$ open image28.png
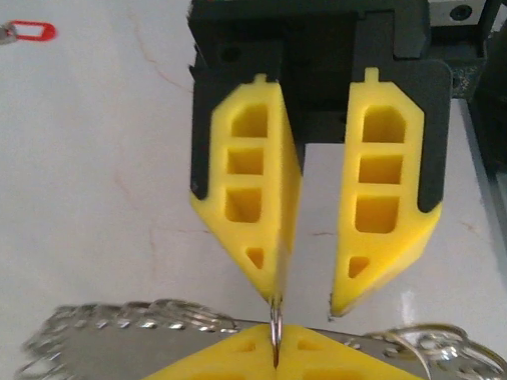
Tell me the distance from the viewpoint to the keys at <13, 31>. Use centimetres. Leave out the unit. 38.0
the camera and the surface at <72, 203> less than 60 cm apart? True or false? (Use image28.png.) True
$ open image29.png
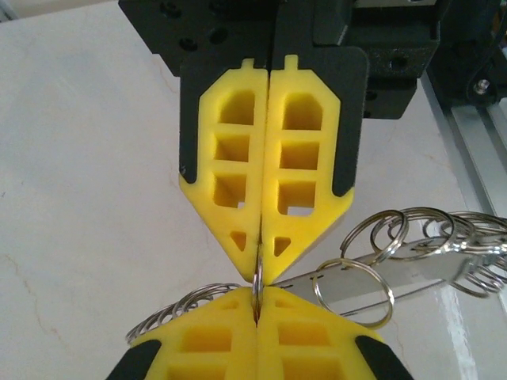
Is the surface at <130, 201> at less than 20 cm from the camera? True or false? False
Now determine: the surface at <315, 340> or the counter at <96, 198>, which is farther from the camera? counter at <96, 198>
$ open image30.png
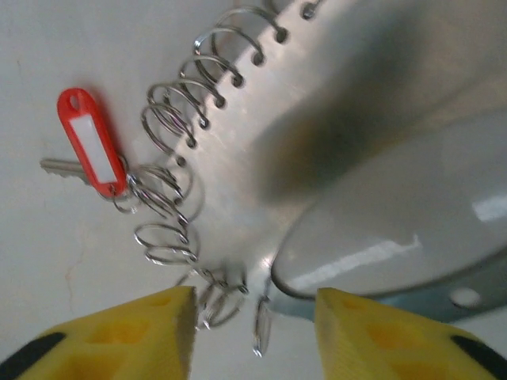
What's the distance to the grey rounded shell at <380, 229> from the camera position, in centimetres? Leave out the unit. 10.9
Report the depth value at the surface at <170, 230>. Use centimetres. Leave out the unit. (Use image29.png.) 29.2
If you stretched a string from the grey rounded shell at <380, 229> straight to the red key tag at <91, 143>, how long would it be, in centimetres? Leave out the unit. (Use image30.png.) 12.1
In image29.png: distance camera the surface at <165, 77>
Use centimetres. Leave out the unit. 41.5
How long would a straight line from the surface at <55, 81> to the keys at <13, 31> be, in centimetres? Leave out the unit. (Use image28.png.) 8.9
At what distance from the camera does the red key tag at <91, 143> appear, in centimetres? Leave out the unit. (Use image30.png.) 13.2
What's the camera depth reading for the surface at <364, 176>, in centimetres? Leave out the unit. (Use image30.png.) 10.4
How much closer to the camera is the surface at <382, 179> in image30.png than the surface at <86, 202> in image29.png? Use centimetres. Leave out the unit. 22.6
